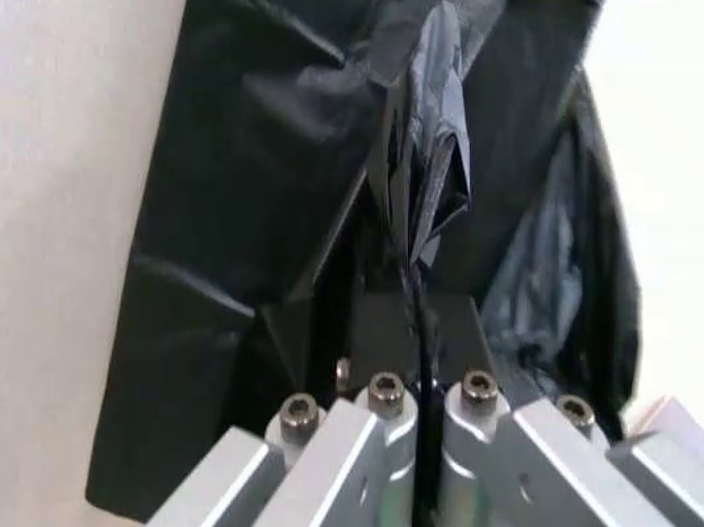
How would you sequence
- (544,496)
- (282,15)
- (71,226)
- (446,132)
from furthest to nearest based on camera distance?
(71,226) → (282,15) → (446,132) → (544,496)

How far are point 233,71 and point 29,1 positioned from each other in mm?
96

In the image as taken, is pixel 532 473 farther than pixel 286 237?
No

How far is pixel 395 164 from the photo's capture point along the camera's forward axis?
13.3 centimetres

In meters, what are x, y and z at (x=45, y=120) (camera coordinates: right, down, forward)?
(-0.163, -0.057, 0.232)

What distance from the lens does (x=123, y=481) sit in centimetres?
27.0

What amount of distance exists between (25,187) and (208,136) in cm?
11.1

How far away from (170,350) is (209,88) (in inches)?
4.52

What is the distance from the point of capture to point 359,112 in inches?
9.11

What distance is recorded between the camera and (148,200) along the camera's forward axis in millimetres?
230

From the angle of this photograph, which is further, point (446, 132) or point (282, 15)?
point (282, 15)

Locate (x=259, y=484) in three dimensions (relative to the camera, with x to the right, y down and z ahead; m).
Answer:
(-0.016, 0.029, 0.075)

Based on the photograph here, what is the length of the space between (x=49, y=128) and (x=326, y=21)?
156 mm

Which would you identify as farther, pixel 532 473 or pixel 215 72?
pixel 215 72

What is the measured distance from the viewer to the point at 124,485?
27.1 centimetres

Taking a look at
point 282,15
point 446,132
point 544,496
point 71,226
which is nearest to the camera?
point 544,496

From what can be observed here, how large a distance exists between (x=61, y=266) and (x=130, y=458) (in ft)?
0.32

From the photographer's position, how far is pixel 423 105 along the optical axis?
132 mm

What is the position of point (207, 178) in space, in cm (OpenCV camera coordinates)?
(-7.7, -3.4, 23.0)

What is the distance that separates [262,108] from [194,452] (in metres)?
0.17

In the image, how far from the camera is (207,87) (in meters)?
0.22

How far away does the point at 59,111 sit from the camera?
233 millimetres

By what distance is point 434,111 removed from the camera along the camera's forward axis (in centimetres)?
13.2
